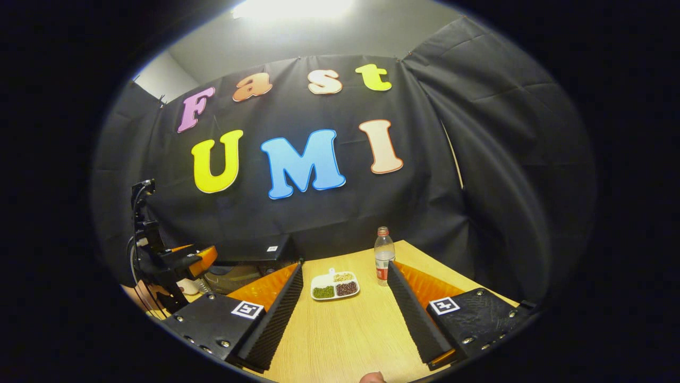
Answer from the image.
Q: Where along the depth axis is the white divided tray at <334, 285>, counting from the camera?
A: Somewhere near 56.5cm.
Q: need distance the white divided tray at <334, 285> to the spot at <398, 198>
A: Roughly 60.1cm.
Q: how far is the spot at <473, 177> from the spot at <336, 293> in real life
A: It's about 92.4cm.
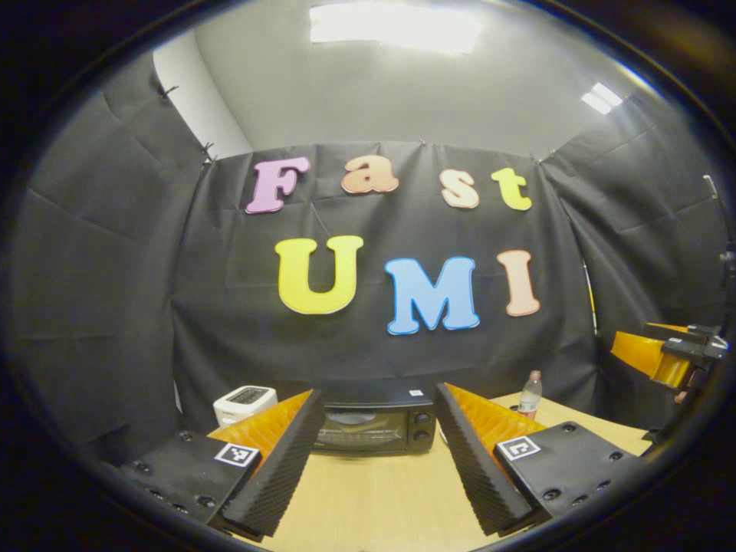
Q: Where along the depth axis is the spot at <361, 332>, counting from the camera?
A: Somewhere near 87.2cm.
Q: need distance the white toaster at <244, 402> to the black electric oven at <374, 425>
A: Roughly 37.2cm.
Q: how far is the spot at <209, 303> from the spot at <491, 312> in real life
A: It's about 116.3cm.
